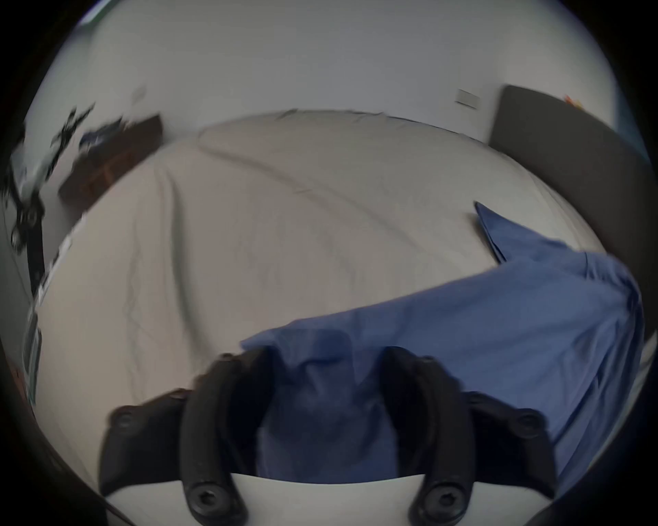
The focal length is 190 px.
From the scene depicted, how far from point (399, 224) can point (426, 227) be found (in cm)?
3.1

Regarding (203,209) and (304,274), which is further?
(203,209)

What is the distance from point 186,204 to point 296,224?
18.4 cm

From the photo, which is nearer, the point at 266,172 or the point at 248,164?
the point at 266,172

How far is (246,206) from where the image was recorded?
21.3 cm

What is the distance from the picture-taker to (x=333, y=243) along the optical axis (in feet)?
0.565

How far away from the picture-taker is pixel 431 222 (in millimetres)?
199

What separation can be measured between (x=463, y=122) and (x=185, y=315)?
1.559 metres

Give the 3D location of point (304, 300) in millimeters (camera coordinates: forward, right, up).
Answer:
(136, -18, -26)

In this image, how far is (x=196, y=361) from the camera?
101 mm

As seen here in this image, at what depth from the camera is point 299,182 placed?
0.822 ft

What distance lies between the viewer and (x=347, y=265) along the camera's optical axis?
0.514ft

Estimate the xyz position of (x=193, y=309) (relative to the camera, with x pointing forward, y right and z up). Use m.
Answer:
(0.126, -0.106, -0.035)

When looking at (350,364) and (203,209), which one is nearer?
(350,364)

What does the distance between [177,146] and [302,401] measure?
3.336 feet

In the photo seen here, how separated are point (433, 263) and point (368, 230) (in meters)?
0.069

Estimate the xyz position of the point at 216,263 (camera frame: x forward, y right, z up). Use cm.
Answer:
(15.6, -10.1, 0.0)

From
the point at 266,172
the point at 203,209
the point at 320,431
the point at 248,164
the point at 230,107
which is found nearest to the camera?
the point at 320,431

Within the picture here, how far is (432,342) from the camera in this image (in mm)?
131

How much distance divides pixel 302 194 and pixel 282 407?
0.218 m

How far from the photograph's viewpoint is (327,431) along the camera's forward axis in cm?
9.2

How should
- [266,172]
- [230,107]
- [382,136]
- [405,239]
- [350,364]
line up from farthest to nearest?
1. [230,107]
2. [382,136]
3. [266,172]
4. [405,239]
5. [350,364]

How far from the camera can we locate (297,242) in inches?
6.81
